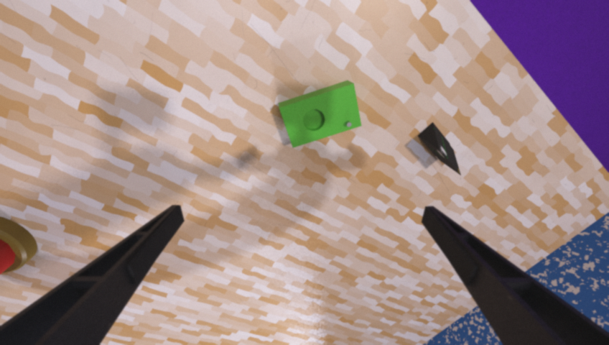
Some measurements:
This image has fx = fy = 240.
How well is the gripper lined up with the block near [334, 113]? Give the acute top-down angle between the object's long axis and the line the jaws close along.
17 deg.
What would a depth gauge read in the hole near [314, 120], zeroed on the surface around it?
0.7 centimetres.
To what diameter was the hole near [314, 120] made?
2.5 centimetres.
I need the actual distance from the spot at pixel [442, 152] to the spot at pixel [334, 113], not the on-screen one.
13.9 centimetres.
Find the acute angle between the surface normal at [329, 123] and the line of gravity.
0 deg.
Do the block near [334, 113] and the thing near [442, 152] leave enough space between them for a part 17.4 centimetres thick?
No.
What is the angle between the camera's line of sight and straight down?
29 deg.
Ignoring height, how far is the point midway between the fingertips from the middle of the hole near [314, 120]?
3.5 centimetres.
